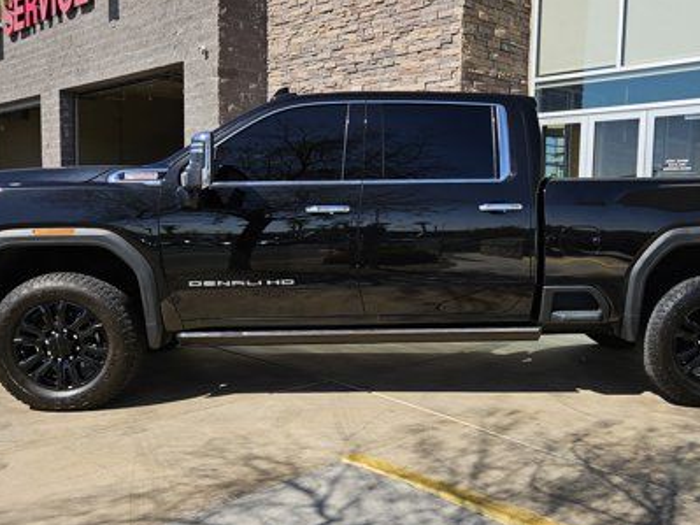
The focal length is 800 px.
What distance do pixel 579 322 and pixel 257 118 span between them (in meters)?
2.43

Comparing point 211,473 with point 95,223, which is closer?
point 211,473

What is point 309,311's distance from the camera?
5.05 metres

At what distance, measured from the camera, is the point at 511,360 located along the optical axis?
253 inches

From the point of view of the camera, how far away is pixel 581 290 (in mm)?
5005

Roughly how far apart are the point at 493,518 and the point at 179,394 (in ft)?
9.13

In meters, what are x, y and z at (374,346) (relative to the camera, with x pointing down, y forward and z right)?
(0.75, 7.11, 0.22)

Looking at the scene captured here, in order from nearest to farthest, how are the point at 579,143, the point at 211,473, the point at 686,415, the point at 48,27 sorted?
the point at 211,473 → the point at 686,415 → the point at 579,143 → the point at 48,27

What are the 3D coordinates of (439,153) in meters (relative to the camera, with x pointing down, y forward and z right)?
(-0.70, 5.11, 0.58)

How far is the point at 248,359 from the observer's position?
652 cm

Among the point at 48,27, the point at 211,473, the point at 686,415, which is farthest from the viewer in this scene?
the point at 48,27

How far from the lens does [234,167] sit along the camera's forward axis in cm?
505

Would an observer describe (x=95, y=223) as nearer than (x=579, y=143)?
Yes

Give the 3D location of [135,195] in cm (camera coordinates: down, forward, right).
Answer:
(-41, 497, -130)

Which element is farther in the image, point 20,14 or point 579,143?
point 20,14

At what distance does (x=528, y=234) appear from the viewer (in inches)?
195

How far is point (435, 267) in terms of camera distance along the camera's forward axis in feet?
16.3

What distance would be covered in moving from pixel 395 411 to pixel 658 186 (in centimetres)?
218

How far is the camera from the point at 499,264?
4.97m

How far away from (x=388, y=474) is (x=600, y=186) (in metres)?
2.33

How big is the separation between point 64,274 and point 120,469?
59.0 inches

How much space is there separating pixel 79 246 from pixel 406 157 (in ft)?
6.92

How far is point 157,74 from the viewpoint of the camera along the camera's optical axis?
16.8 metres
